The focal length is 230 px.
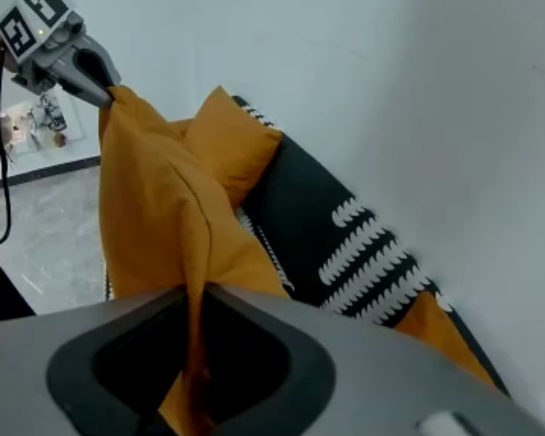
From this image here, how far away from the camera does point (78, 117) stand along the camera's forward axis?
115.5cm

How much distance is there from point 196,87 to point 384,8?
1315 mm

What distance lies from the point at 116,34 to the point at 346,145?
1435 millimetres

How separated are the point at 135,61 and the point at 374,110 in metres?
1.412

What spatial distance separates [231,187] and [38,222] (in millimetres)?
1446

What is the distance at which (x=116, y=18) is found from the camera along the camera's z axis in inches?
31.66

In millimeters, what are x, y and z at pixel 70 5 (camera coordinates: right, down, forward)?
(-229, -256, 130)

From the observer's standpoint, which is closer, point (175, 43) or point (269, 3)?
point (269, 3)

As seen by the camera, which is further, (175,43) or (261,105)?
(175,43)

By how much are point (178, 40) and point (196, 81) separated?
0.975ft

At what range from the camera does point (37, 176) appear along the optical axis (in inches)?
48.91

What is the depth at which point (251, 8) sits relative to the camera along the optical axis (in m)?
0.621

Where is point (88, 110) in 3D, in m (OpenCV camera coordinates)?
(-1.292, -0.755, 1.168)

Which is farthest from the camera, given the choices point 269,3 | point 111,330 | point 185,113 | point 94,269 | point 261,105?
point 185,113

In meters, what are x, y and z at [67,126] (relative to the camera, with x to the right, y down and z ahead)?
(-1.483, -0.638, 1.151)

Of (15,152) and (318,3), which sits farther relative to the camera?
(15,152)

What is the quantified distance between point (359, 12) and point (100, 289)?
56.36 inches

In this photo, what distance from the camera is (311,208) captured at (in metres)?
0.639

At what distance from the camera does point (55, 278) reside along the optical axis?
89.0 centimetres

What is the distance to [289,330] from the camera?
7.8cm

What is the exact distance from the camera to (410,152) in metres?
0.427

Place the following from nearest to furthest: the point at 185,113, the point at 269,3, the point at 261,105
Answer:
the point at 269,3 < the point at 261,105 < the point at 185,113

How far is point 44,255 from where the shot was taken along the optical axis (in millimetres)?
936
